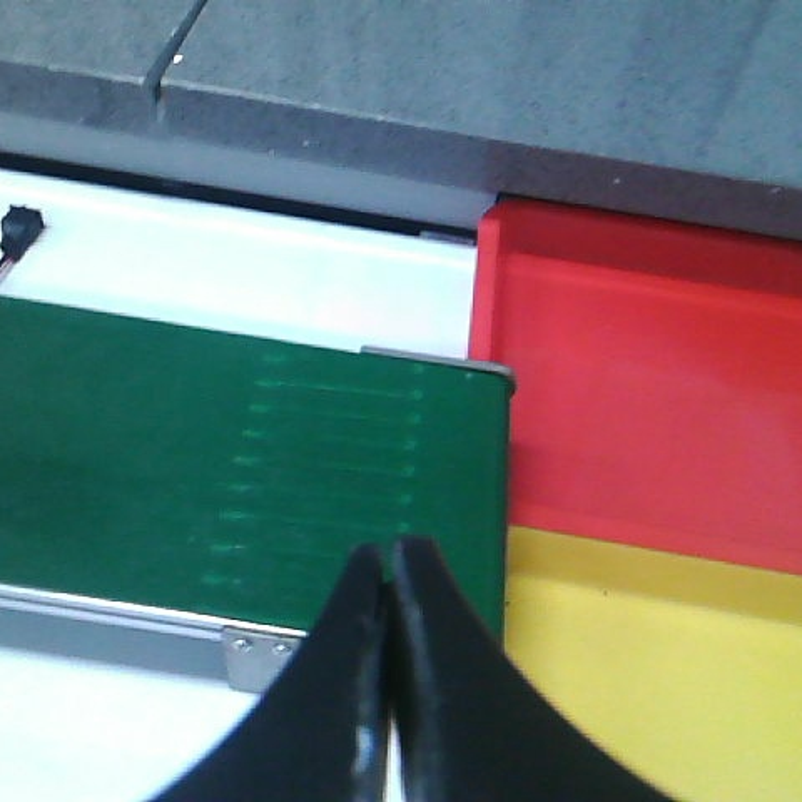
How far is the red tray located at (719, 396) from where the fingertips are (centimeters)? No need to be exact.
44
Test item: indicate whether the yellow tray located at (734, 684) is located left or right of the gripper.
right
Estimate how much forward motion is left before the fingertips come level with the yellow tray located at (734, 684). (Unit: centimeters) No need to be exact.
22
up or down, gripper frame, gripper line to the yellow tray located at (734, 684), how far
(Unit: centimeters) No need to be exact. Count up as positive.
-20
